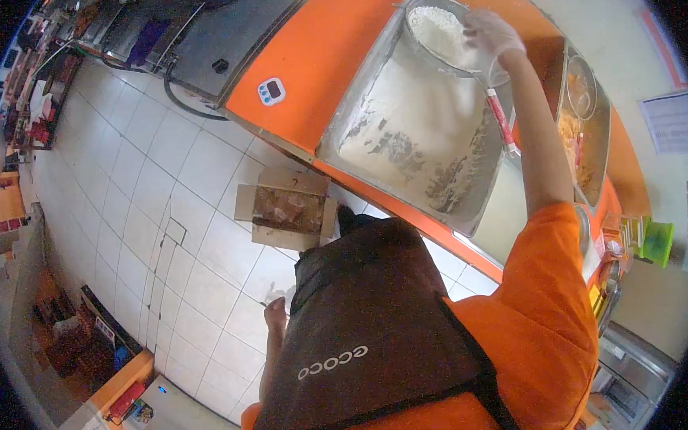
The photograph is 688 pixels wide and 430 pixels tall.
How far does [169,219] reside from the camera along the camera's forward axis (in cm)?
142.3

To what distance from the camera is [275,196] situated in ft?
3.95

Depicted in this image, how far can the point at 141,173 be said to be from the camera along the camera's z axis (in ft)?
4.54

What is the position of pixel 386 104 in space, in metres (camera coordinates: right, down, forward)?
(0.101, -0.261, 0.526)

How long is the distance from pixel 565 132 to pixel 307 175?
1.21 meters

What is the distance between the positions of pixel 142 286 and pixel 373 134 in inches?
85.40

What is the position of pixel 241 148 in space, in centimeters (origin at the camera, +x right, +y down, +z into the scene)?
(-64.2, -41.8, 137.6)

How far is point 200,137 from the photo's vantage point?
1369 mm

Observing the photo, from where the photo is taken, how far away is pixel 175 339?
4.790ft

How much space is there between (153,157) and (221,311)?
4.195 feet

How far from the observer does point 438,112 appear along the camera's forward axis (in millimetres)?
533

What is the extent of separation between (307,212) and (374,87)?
78.7 centimetres

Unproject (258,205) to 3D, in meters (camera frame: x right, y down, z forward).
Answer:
(-0.432, -0.050, 1.177)

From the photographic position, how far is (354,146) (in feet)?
1.74

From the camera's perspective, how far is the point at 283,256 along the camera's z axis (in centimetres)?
148.6

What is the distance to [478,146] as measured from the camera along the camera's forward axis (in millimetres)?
499
